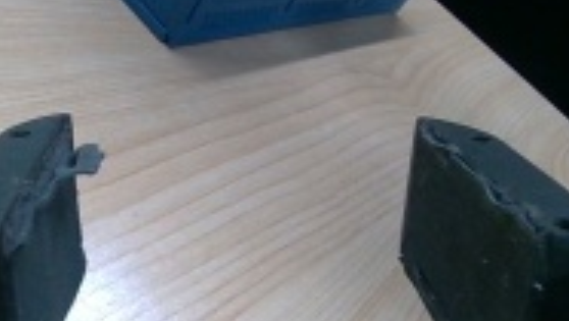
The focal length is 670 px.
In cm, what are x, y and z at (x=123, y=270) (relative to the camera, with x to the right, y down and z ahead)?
(-5.1, 3.5, 20.7)

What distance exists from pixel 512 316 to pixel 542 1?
61.6 cm

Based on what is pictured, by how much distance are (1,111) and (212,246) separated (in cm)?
8.8

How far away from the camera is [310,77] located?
36.3 centimetres

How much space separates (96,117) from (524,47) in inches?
20.33

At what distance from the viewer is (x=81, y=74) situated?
0.261 meters

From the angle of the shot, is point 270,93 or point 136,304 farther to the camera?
point 270,93

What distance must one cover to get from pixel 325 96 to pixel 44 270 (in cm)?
28.3

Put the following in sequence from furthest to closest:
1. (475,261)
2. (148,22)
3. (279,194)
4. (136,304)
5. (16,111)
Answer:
(148,22) > (279,194) > (16,111) > (136,304) > (475,261)

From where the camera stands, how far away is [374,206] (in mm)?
313

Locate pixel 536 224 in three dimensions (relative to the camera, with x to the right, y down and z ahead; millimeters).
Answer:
(29, 8, 82)

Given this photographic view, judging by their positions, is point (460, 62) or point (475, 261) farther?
point (460, 62)

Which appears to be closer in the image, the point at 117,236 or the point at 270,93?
the point at 117,236

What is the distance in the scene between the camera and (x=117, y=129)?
0.820 ft

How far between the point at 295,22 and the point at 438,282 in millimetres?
304

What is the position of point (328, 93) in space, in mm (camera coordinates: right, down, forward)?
(23, -36, 364)

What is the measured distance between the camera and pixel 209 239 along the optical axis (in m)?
0.238

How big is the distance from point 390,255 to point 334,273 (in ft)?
0.126

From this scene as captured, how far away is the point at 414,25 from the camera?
1.662 feet

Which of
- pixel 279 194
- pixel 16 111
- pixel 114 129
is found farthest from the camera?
pixel 279 194

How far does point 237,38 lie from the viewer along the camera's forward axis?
0.350 metres

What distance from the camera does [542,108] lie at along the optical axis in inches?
21.00

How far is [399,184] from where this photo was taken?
0.337m
